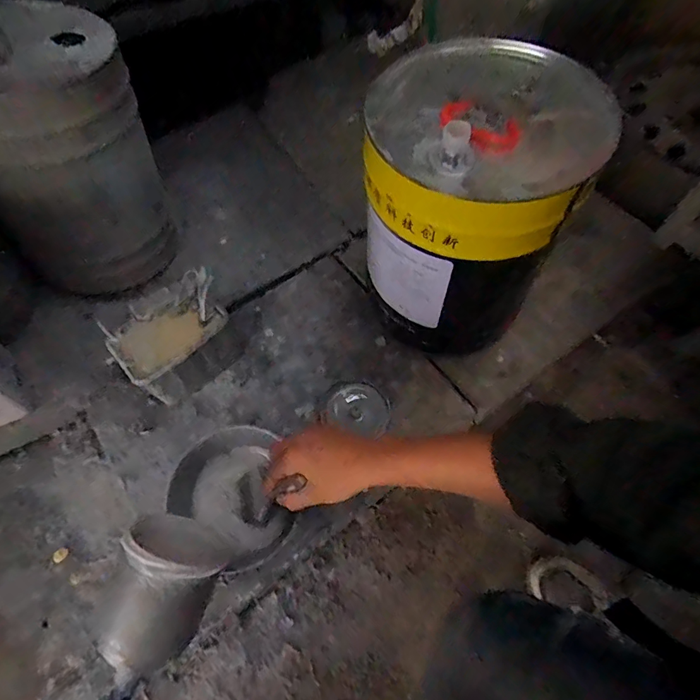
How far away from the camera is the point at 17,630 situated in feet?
1.90

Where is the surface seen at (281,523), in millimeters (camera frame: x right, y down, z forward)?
(-88, 223, 546)

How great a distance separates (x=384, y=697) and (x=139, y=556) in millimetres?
401

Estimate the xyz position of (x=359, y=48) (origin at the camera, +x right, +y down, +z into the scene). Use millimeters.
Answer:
(23, -709, 999)

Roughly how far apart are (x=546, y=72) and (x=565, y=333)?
15.98 inches

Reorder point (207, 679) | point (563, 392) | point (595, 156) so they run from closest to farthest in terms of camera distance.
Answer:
point (595, 156) → point (207, 679) → point (563, 392)

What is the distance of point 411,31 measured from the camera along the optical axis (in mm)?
959

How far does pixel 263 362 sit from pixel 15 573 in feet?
1.52

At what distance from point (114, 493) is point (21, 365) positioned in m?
0.25

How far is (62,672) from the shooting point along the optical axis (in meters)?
0.56

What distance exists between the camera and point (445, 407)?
26.05 inches

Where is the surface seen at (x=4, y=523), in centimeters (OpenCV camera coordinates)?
(-52.6, 26.4, 64.6)

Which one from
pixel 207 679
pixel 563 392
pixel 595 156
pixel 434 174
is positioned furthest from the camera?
pixel 563 392

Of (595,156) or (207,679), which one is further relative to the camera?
(207,679)

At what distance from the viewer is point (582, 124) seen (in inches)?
18.11

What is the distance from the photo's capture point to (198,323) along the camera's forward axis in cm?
61.1

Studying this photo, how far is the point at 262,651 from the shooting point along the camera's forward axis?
575 millimetres

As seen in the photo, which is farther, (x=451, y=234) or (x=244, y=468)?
(x=244, y=468)

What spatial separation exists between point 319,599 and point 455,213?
1.779 feet

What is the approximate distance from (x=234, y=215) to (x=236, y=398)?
0.38 meters

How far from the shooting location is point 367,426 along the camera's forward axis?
2.039ft

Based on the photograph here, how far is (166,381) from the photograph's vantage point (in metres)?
0.61

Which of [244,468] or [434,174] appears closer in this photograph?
[434,174]
